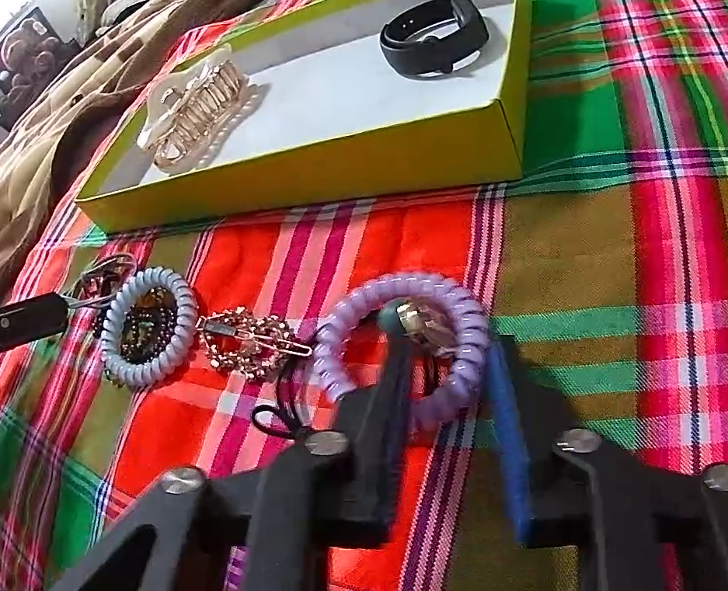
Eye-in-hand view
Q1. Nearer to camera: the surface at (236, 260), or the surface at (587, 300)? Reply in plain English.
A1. The surface at (587, 300) is in front.

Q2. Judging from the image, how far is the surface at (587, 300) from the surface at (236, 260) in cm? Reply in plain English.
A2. Best guess: 14.6 centimeters.

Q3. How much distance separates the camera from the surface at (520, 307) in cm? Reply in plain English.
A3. Roughly 13.4 centimeters.

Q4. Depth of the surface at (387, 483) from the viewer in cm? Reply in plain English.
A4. 7.6 centimeters, roughly.

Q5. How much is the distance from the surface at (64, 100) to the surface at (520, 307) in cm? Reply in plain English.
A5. About 133.9 centimeters apart.

